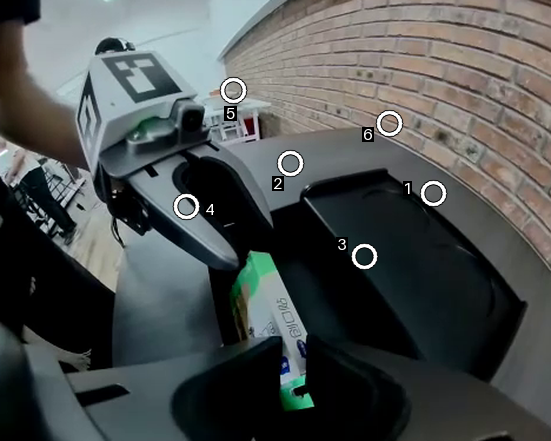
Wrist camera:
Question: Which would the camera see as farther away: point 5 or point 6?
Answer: Point 5 is deeper.

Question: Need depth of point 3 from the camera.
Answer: It's roughly 13.9 centimeters from the lens.

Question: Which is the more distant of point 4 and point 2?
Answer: Point 2, by depth.

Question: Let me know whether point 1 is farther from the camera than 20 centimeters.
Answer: yes

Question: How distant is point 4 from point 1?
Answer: Estimated: 45.8 centimeters.

